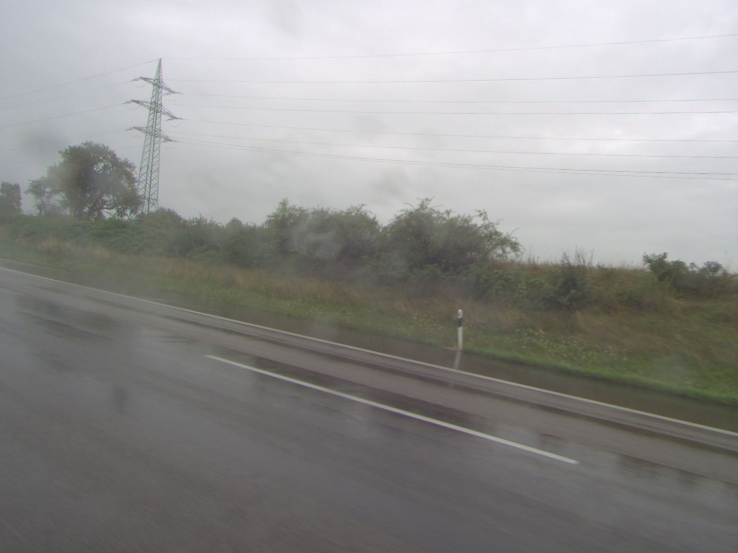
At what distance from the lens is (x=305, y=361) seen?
30.1ft

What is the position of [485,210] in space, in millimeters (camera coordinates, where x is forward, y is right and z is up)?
(21860, 5089, 2766)

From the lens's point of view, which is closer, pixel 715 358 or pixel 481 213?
pixel 715 358

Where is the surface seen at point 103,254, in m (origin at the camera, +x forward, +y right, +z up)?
(33.15, -16.21, 1.26)

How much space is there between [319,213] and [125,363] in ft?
69.4

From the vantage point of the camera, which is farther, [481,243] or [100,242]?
[100,242]

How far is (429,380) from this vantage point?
858 cm

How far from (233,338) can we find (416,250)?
13.8 m

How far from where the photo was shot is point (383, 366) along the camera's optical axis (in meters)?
9.56

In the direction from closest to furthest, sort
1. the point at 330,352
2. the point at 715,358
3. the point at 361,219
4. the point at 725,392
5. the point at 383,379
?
1. the point at 383,379
2. the point at 330,352
3. the point at 725,392
4. the point at 715,358
5. the point at 361,219

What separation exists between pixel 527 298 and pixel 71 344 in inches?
564

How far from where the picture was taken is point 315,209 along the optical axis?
28.8 metres

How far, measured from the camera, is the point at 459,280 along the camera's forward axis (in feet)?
64.2

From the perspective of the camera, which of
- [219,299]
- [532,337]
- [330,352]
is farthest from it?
[219,299]

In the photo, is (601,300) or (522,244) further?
(522,244)

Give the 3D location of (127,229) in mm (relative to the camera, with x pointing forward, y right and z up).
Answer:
(37567, -16732, 3162)

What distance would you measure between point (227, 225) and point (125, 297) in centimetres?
1660

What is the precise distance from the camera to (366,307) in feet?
66.5

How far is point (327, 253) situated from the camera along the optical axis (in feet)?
87.8

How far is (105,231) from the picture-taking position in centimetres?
3648

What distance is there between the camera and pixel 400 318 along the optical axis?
18.9m

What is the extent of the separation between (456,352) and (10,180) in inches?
896

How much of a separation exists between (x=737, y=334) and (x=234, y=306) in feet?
56.6
